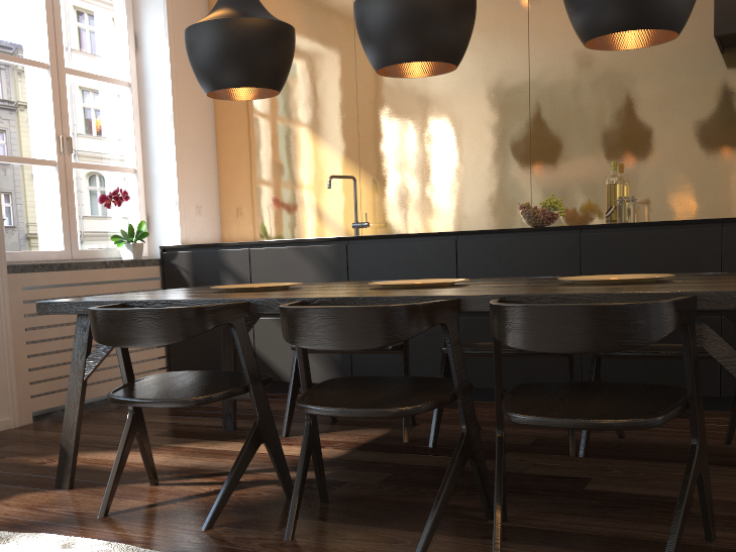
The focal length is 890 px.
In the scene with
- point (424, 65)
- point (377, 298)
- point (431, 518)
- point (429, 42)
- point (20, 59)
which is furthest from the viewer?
point (20, 59)

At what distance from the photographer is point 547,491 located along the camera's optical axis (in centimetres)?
290

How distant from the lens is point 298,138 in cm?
581

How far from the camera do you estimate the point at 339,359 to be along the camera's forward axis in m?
4.96

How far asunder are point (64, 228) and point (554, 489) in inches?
131

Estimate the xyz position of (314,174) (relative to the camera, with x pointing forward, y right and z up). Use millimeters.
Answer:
(5774, -344, 646)

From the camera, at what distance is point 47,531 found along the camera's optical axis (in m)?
2.63

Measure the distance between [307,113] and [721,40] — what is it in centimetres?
244

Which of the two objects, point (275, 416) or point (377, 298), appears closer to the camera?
point (377, 298)

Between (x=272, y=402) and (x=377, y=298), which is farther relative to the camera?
(x=272, y=402)

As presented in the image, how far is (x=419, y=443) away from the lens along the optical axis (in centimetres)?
369

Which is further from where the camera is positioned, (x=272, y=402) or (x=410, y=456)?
(x=272, y=402)

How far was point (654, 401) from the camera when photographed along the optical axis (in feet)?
7.48

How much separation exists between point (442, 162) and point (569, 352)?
3427 millimetres

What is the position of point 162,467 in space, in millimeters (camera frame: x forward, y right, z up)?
(3408, -804, -747)

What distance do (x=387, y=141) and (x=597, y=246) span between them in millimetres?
1691

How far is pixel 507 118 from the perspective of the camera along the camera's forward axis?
5233 mm

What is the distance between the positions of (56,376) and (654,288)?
3.31 metres

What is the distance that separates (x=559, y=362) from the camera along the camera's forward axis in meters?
4.44

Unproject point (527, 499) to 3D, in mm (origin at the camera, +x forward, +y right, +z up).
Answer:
(2822, 510, -713)

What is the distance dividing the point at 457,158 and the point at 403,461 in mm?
2461

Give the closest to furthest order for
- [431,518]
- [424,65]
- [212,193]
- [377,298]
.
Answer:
[431,518], [377,298], [424,65], [212,193]

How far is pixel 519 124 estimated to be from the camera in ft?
17.1
